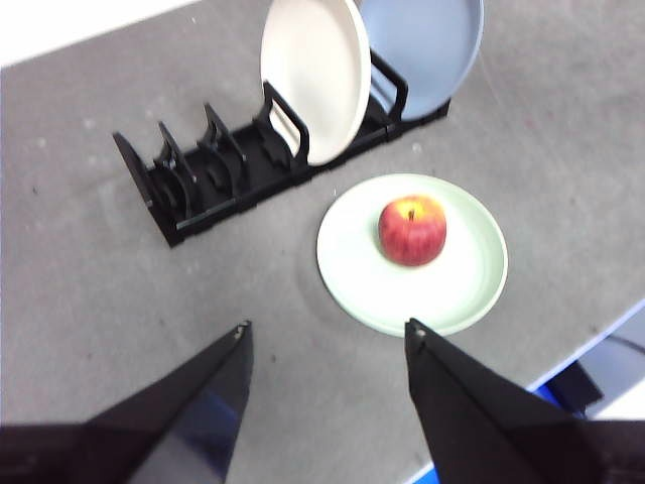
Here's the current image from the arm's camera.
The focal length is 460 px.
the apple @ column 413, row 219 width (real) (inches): 2.8
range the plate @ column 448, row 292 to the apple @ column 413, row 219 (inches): 3.4
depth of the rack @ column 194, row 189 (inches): 20.0
